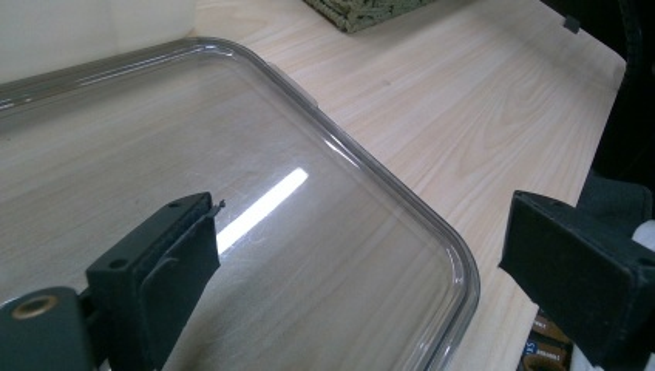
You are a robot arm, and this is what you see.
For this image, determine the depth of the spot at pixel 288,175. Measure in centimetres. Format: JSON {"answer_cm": 16.6}
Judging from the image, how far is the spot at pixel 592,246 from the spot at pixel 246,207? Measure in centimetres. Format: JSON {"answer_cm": 12.1}
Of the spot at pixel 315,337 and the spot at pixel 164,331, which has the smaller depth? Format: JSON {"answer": "spot at pixel 164,331"}
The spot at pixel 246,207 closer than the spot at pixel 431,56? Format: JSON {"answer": true}
